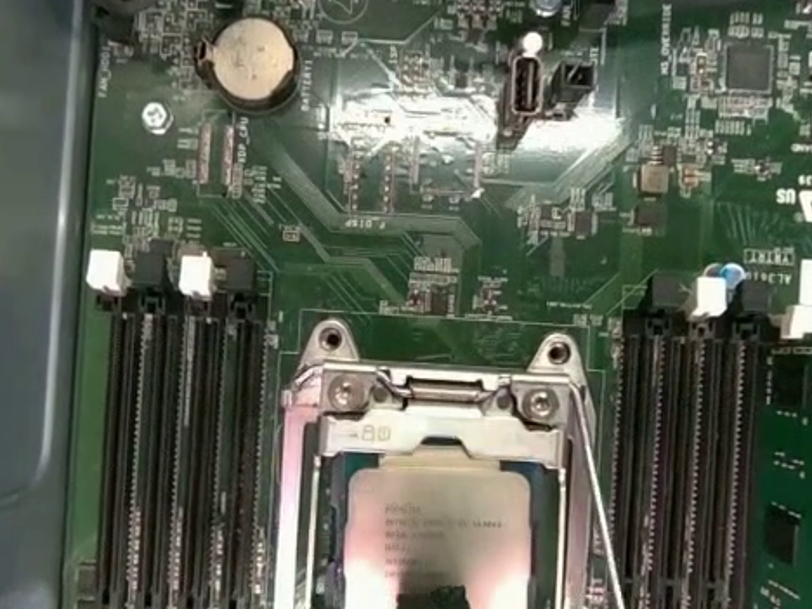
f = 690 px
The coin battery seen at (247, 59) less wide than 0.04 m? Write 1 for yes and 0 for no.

1

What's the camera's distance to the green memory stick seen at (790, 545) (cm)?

approximately 14.9 cm

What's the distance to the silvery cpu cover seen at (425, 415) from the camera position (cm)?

approximately 16.3 cm

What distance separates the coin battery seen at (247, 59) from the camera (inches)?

approximately 6.5 in

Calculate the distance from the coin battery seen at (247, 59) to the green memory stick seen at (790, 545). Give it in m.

approximately 0.166 m

